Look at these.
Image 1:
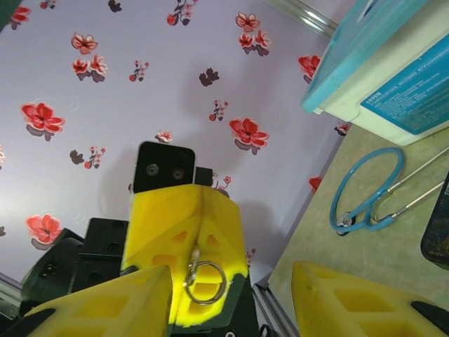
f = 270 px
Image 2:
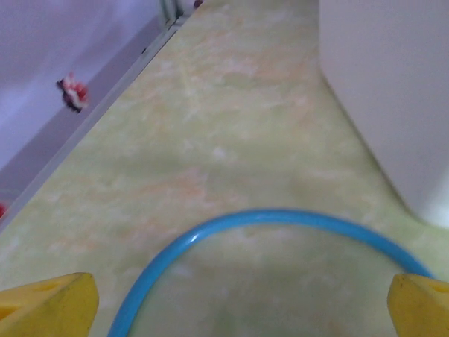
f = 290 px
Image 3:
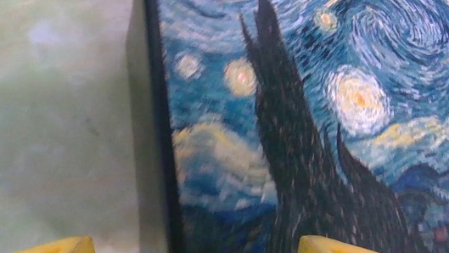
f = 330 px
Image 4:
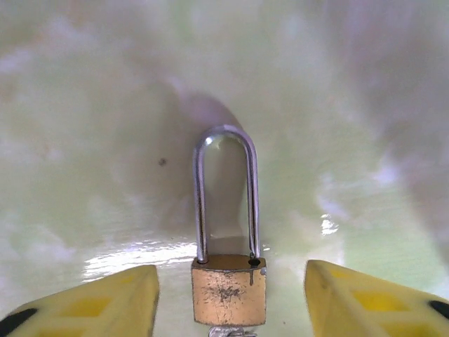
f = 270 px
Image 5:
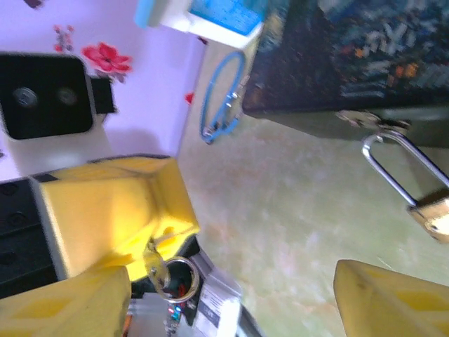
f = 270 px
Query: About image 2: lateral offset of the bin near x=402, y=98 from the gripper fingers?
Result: Right by 8 cm.
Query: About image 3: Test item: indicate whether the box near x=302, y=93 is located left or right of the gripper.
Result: Right.
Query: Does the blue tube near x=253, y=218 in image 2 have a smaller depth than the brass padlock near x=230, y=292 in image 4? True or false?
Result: False.
